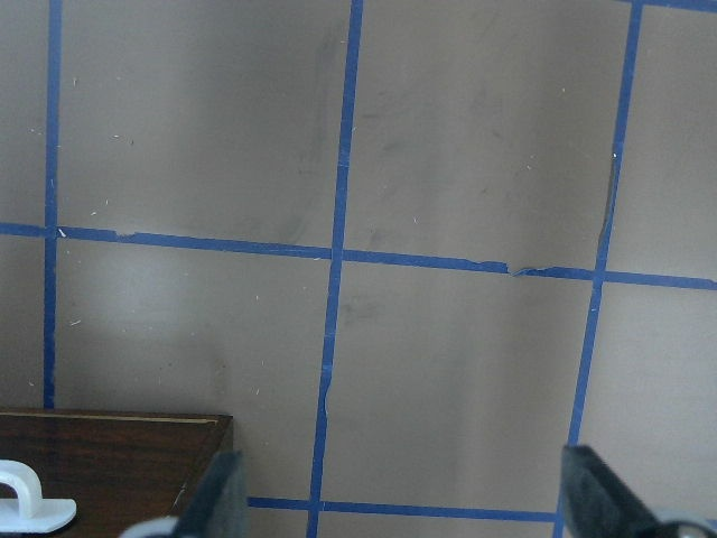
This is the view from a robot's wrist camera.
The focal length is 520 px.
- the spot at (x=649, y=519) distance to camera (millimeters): 109
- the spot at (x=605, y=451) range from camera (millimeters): 491
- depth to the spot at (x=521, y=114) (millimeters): 442
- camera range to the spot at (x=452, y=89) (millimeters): 436
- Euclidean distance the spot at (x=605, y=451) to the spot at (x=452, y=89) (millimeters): 362
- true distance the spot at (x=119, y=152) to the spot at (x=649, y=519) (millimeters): 441
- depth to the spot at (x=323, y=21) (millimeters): 424
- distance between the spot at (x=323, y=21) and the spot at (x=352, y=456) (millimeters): 379
